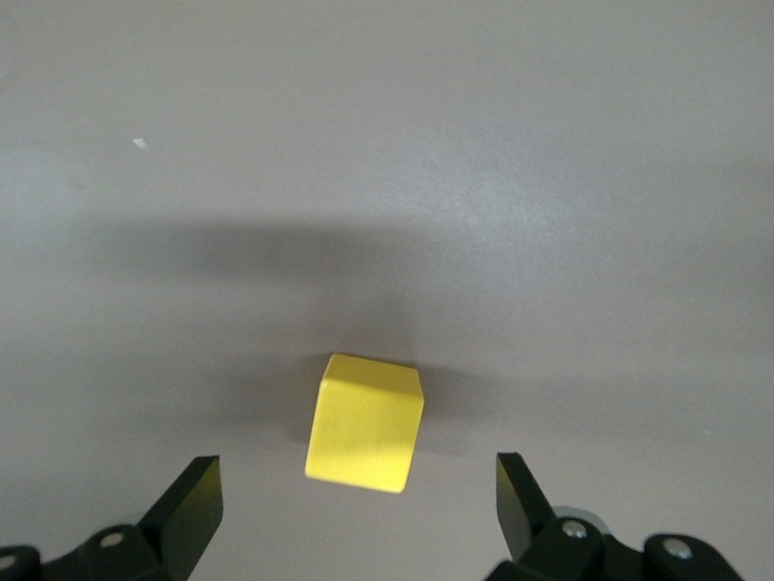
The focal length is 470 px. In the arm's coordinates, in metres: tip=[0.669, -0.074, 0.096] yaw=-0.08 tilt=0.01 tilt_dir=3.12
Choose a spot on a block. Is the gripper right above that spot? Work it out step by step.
Block: pixel (364, 423)
Spot straight below the gripper: (367, 405)
Offset right in the picture ≈ -0.001 m
Offset up in the picture ≈ -0.009 m
Picture right, in the arm's axes = (cos(yaw), sin(yaw)) = (cos(-0.08), sin(-0.08)) = (0.997, -0.080)
Picture up, in the arm's axes = (-sin(yaw), cos(yaw)) = (0.080, 0.997)
Move = offset right × picture right + offset up × picture up = -0.001 × (0.997, -0.080) + (-0.009) × (0.080, 0.997) = (-0.002, -0.009) m
Target = tip + move = (0.669, -0.074) + (-0.002, -0.009) = (0.667, -0.083) m
Distance to move = √((-0.002)² + (-0.009)²) = 0.009 m
Lined up (within 0.02 m)? 0.009 < 0.02, so yes
